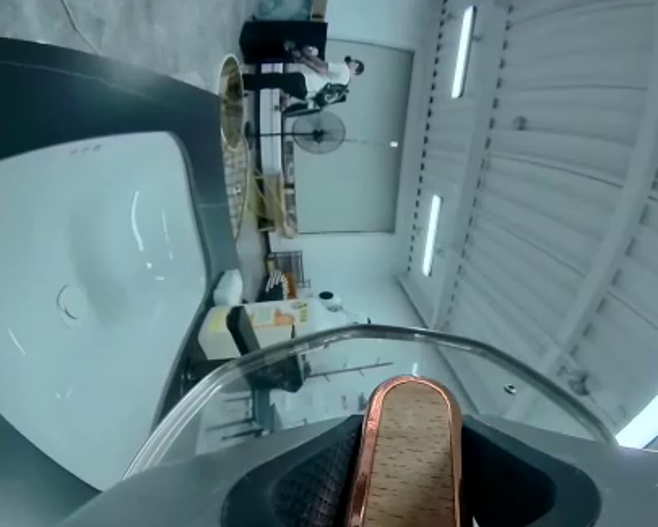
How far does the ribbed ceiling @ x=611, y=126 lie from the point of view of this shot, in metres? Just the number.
0.94

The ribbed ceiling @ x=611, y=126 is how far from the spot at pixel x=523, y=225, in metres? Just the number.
1.25

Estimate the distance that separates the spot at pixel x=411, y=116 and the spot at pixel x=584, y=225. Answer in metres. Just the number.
3.77

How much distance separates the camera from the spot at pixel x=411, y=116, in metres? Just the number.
4.13

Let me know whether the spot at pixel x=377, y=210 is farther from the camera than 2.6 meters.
yes

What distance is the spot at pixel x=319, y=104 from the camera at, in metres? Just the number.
2.55

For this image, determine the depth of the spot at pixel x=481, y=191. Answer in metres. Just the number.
2.67

